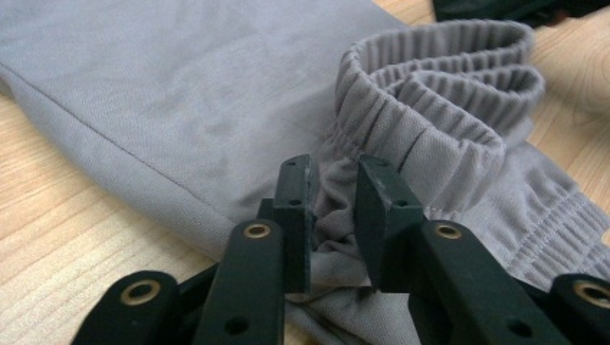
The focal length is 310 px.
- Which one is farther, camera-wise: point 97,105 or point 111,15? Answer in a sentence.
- Point 111,15 is the more distant one.
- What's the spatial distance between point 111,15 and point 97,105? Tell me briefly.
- Around 0.070 m.
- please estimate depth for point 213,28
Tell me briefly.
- Approximately 0.183 m.
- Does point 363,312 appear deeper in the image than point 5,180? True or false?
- false
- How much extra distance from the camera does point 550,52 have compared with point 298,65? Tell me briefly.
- By about 0.067 m.
